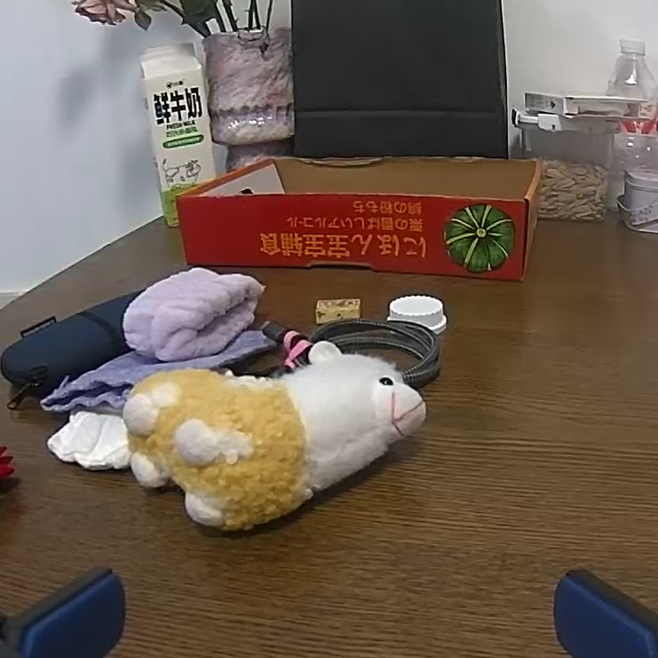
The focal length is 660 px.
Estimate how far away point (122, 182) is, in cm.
96.2
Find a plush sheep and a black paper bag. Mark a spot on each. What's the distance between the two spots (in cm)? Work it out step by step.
Plush sheep: pixel (248, 446), depth ≈ 25.0 cm
Black paper bag: pixel (400, 53), depth ≈ 66.7 cm
Difference across the image ≈ 43.8 cm
Depth difference = 66.7 - 25.0 = 41.7 cm
Distance = √(difference across the image² + depth difference²) = √(43.8² + 41.7²) = 60.5 cm
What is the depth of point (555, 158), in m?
0.677
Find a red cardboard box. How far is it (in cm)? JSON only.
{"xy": [435, 218], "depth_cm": 51.9}
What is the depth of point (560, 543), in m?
0.259
